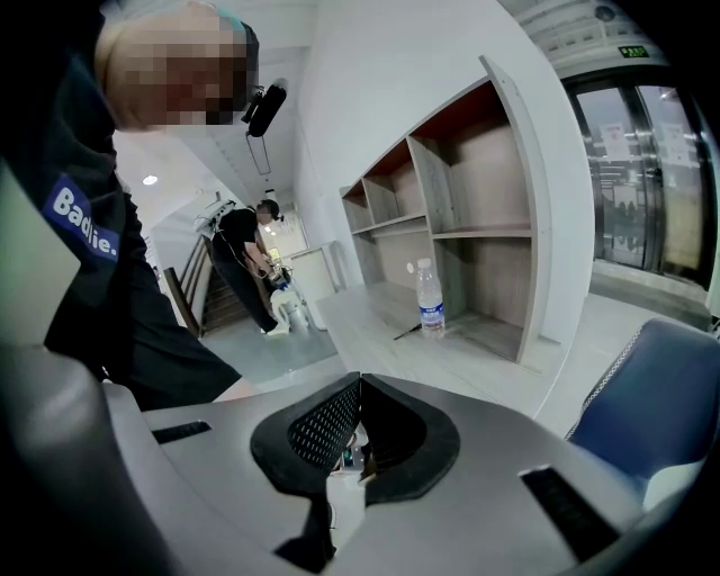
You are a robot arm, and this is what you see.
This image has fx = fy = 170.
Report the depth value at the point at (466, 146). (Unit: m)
0.313 meters
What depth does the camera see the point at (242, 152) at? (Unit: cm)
184.7 centimeters
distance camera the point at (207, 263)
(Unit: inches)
117.1 inches
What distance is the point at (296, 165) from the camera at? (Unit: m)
2.417 meters
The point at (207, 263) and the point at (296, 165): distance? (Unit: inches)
111.5 inches
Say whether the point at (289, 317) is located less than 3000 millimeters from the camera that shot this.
yes
